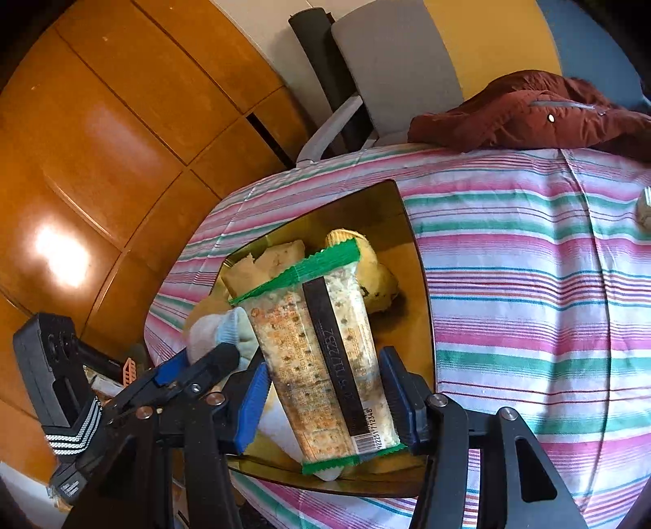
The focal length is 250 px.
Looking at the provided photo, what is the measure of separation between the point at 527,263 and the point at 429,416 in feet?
0.61

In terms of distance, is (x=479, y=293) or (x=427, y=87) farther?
(x=427, y=87)

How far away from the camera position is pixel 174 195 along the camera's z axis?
2.506 ft

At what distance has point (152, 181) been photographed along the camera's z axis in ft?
2.24

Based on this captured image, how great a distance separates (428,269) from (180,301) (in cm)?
52.0

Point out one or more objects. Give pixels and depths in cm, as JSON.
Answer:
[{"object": "tray", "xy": [403, 260], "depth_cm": 24.5}, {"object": "long green-edged cracker packet", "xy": [322, 346], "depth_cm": 10.2}]

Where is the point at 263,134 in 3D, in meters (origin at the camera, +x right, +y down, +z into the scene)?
(-0.290, -0.721, 1.011)

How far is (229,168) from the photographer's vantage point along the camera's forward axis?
0.92m

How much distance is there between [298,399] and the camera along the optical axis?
0.335 ft

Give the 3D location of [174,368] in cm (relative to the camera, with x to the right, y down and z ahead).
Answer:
(-12.7, 7.0, 17.6)

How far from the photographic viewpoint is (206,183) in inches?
33.60

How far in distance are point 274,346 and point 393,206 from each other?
8.66 inches

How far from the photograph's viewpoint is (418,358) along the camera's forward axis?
186 mm

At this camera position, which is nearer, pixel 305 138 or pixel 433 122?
pixel 433 122

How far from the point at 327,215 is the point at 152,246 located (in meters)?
0.75

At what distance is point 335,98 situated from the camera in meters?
0.85

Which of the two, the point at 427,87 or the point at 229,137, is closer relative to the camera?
the point at 427,87

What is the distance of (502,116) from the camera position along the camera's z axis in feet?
0.64
